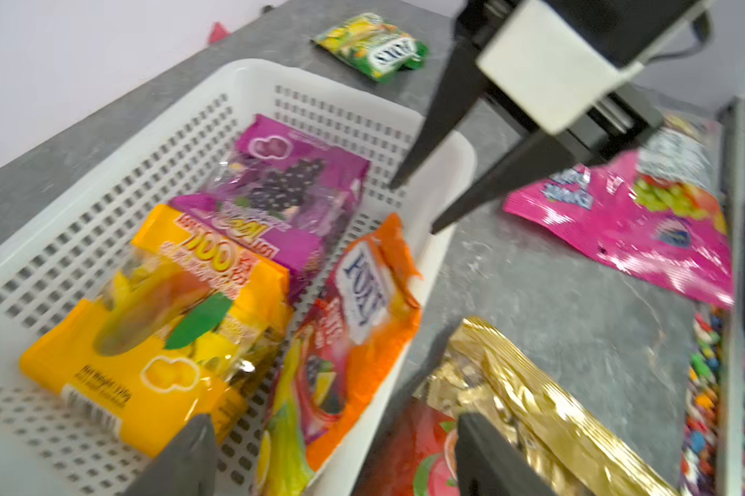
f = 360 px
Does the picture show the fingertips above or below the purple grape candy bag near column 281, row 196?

below

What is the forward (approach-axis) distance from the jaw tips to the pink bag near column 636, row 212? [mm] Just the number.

290

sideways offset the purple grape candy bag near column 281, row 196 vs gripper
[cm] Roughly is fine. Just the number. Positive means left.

4

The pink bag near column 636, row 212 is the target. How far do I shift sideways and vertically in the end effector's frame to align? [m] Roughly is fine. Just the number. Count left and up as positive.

[-0.33, -0.07]

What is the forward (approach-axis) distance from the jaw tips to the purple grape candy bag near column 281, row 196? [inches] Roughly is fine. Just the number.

10

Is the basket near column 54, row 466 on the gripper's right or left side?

left

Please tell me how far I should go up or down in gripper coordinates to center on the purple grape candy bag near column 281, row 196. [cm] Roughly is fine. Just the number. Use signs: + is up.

-4

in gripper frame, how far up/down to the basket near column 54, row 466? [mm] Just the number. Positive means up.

-99

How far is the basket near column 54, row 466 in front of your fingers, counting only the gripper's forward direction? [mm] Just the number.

51

